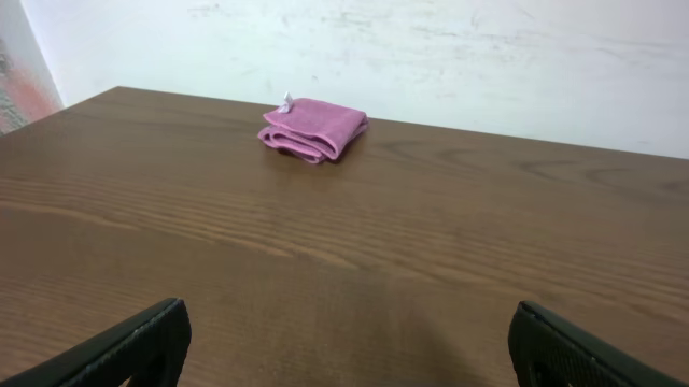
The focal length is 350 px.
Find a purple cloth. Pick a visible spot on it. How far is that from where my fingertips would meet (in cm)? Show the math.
Where the fingertips would meet: at (343, 318), depth ≈ 9.5 cm
Purple cloth: at (312, 130), depth ≈ 46.0 cm
Ahead = object depth - fingertip depth = 46.0 - 9.5 = 36.5 cm
Right of the fingertips ≈ -4.4 cm
Down from the fingertips ≈ -11.8 cm
Total distance = sqrt(ahead^2 + right^2 + down^2) = sqrt(36.5^2 + (-4.4)^2 + (-11.8)^2) = 38.6 cm
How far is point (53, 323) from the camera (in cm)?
26.0
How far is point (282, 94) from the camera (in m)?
0.662
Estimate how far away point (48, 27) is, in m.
0.699
